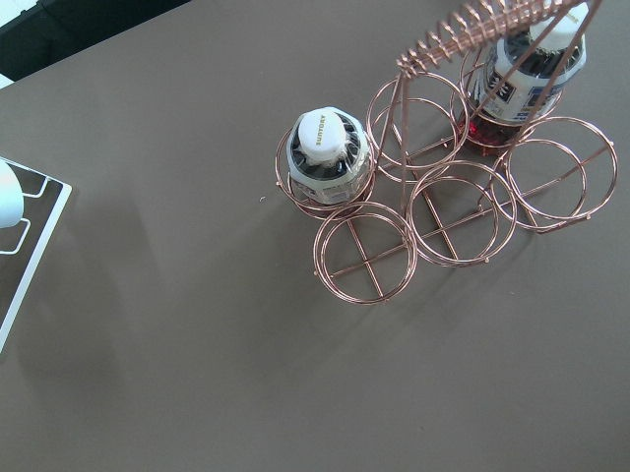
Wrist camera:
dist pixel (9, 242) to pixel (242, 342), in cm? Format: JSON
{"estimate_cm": 30.7}

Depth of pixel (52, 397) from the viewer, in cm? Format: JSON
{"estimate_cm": 52.1}

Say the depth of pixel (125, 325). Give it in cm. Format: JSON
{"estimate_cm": 52.0}

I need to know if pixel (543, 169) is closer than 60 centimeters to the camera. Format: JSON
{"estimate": true}

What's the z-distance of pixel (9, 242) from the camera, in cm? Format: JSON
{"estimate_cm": 54.1}

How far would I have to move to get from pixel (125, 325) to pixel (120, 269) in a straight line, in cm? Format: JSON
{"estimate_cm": 6.5}

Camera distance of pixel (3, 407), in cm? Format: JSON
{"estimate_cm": 52.7}

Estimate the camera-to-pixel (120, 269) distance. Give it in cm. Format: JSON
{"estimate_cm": 52.9}

